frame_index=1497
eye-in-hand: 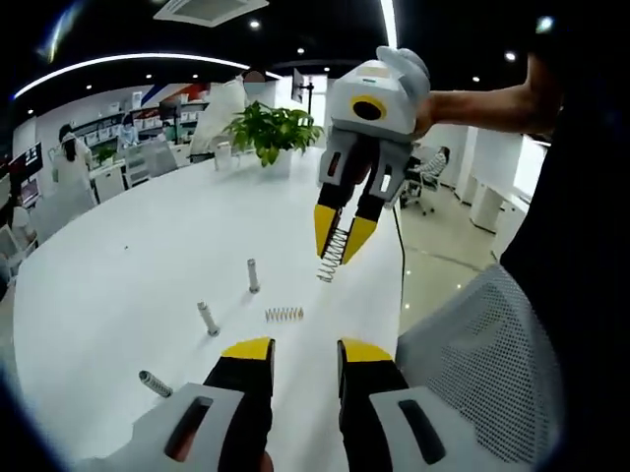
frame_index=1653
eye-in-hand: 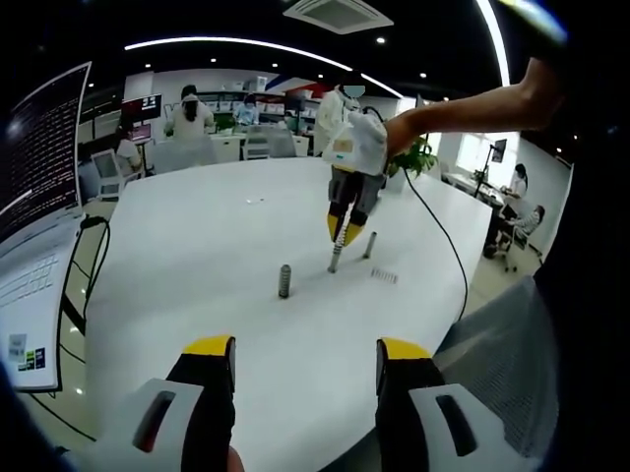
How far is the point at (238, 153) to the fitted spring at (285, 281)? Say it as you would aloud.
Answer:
two hundred ninety-seven centimetres
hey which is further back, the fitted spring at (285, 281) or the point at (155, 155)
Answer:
the point at (155, 155)
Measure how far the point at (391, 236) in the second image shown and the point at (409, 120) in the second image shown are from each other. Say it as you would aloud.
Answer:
thirty-four centimetres
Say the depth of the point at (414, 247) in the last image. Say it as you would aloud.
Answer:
fifty centimetres
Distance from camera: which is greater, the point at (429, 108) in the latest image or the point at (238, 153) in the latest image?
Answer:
the point at (238, 153) in the latest image
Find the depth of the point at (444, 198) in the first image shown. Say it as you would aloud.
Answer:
three hundred seventy-seven centimetres
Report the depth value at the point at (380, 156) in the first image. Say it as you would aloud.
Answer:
seventeen centimetres
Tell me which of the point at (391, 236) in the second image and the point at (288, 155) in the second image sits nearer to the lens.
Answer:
the point at (391, 236) in the second image
